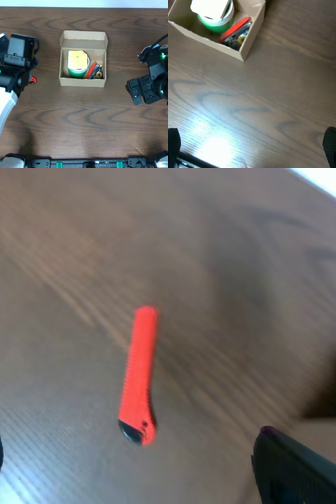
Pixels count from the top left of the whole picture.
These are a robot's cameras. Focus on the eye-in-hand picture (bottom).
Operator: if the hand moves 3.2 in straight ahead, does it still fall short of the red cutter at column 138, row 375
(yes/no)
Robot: Yes.
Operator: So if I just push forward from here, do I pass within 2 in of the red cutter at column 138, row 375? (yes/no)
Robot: No.
